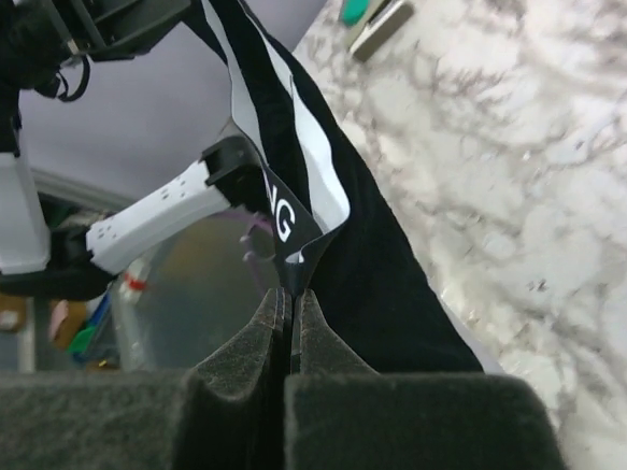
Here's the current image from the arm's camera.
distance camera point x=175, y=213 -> About 55 centimeters.
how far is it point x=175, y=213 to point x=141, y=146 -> They're about 32 centimeters apart.
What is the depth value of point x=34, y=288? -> It's roughly 53 centimeters from the lens.
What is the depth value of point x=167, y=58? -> Around 72 centimeters.
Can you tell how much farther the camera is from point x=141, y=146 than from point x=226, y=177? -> By about 26 centimeters.
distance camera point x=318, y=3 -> About 76 centimeters from the camera.
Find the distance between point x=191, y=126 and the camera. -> 82 centimeters.
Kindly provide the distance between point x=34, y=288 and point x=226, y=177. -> About 28 centimeters.
